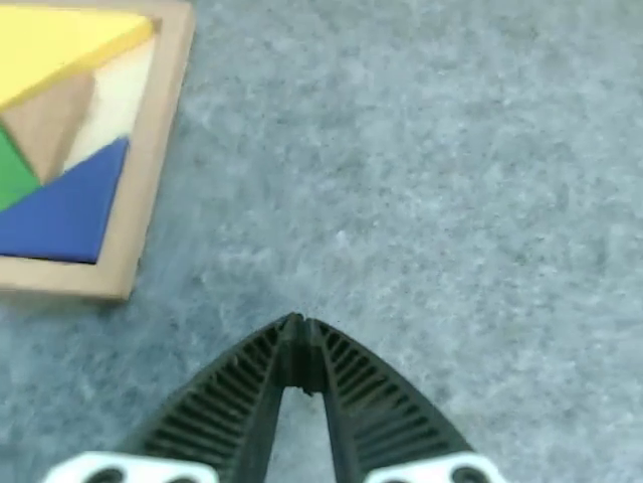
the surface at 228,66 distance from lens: 183 millimetres
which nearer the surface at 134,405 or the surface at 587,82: The surface at 134,405
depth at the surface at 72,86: 170 millimetres
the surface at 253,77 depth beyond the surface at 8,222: 32 millimetres
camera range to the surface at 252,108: 177 millimetres
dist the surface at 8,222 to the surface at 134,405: 73 millimetres
